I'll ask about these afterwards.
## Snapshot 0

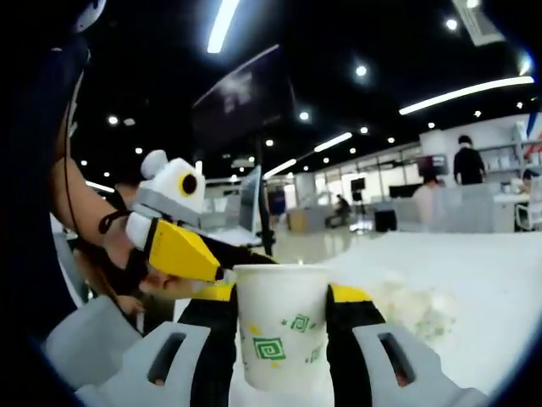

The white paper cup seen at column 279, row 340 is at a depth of 8.2cm.
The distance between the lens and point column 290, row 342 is 8.2cm.
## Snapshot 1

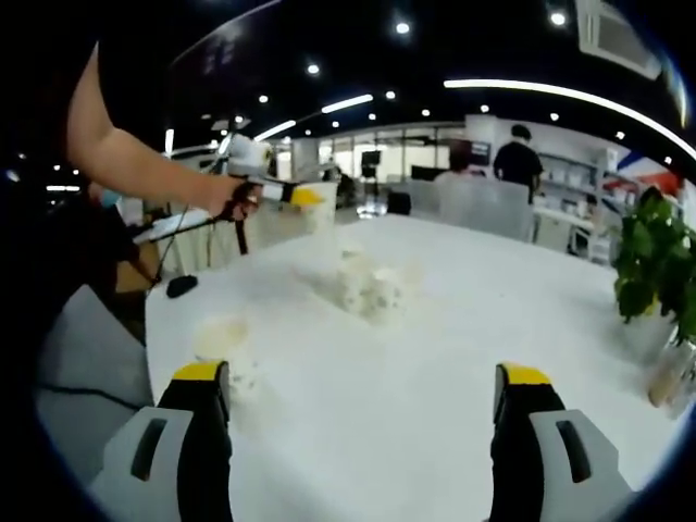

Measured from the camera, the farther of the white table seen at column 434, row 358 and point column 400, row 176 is point column 400, row 176.
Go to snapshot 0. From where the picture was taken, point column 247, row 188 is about 72.9cm away.
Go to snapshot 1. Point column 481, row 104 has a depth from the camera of 345.6cm.
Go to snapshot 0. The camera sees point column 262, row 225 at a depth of 75.0cm.
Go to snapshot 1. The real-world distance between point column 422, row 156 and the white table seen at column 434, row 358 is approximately 586.4cm.
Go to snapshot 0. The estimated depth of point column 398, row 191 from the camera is 433.7cm.
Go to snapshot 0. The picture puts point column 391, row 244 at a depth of 75.7cm.
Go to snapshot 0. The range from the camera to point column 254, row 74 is 54.7cm.
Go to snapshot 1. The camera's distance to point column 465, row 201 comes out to 102.2cm.
